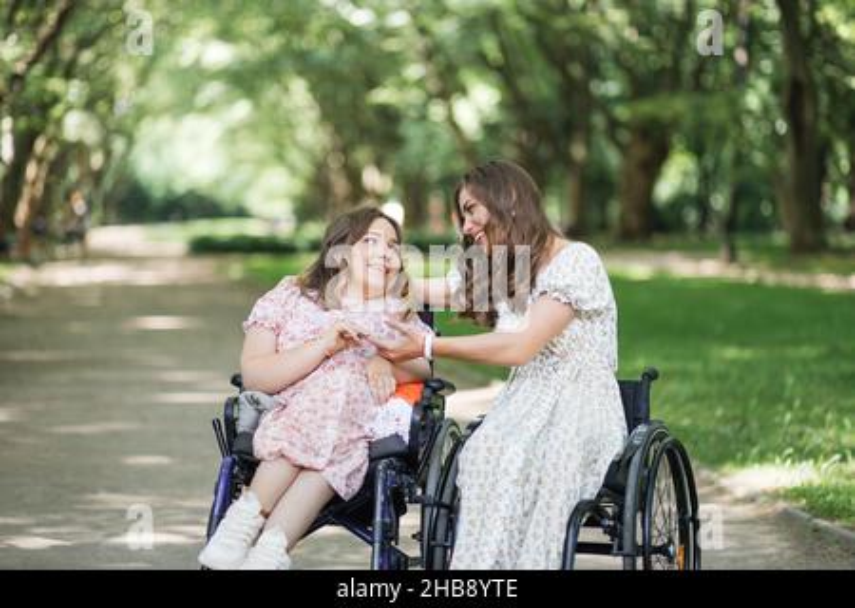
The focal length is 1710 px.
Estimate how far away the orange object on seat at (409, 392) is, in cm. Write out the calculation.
Edges: (394, 393), (422, 393)
Physical size ≈ 9.0 cm
Size in the image = 422 - 394 = 28 px
Distance = focal length * physical size / size in the image = 1710 * 9.0 / 28 = 549.6 cm
